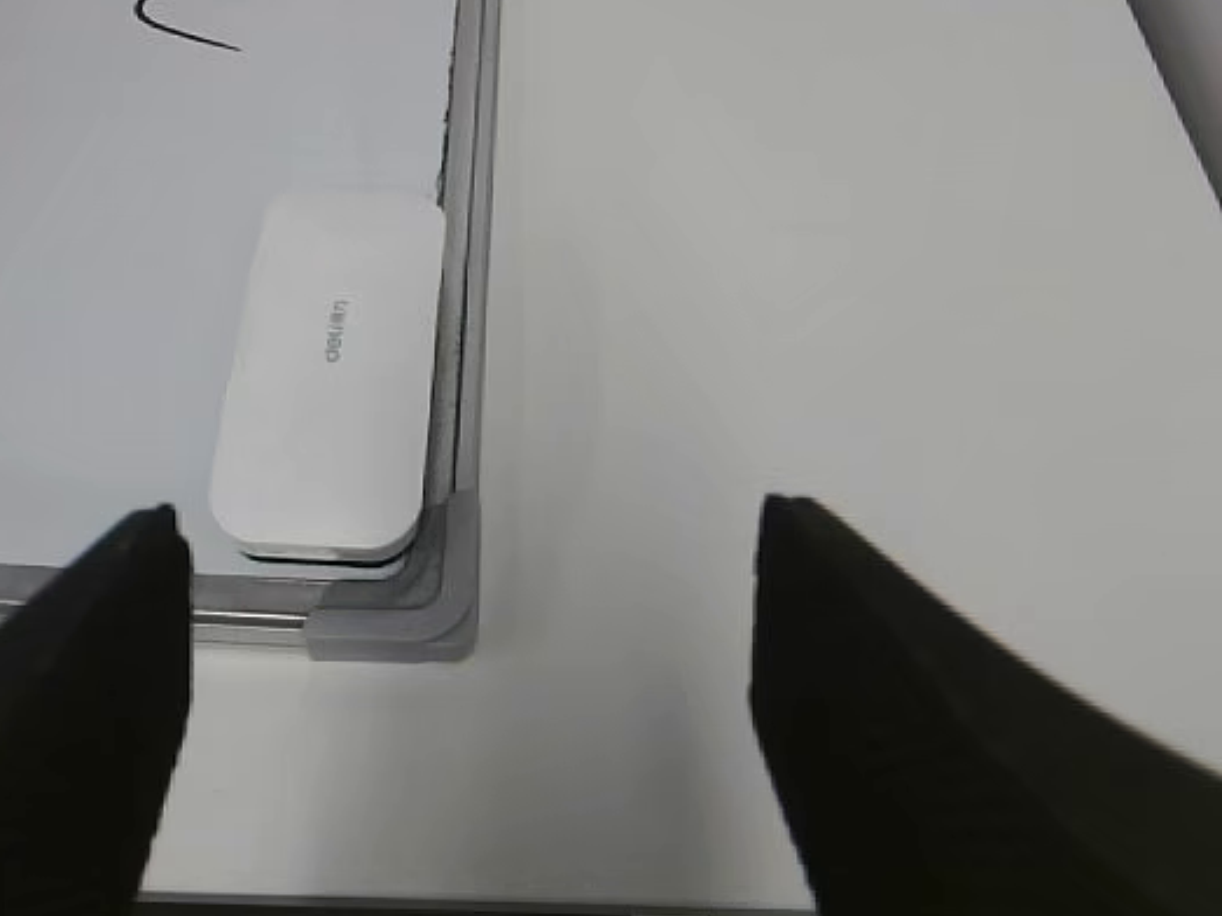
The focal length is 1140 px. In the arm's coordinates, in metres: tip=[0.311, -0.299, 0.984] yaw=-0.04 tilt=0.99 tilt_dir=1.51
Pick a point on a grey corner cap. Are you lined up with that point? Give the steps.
Grey corner cap: pixel (405, 606)
Where the gripper would land, going straight down: (426, 866)
Offset right in the picture ≈ -0.007 m
Offset up in the picture ≈ 0.064 m
Picture right, in the arm's axes = (cos(yaw), sin(yaw)) = (cos(-0.04), sin(-0.04)) = (0.999, -0.040)
Picture up, in the arm's axes = (-sin(yaw), cos(yaw)) = (0.040, 0.999)
Move = offset right × picture right + offset up × picture up = -0.007 × (0.999, -0.040) + 0.064 × (0.040, 0.999) = (-0.004, 0.064) m
Target = tip + move = (0.311, -0.299) + (-0.004, 0.064) = (0.307, -0.235) m
Length of the move = √((-0.004)² + 0.064²) = 0.064 m
Lined up (within 0.02 m)? 0.064 ≥ 0.02, so no
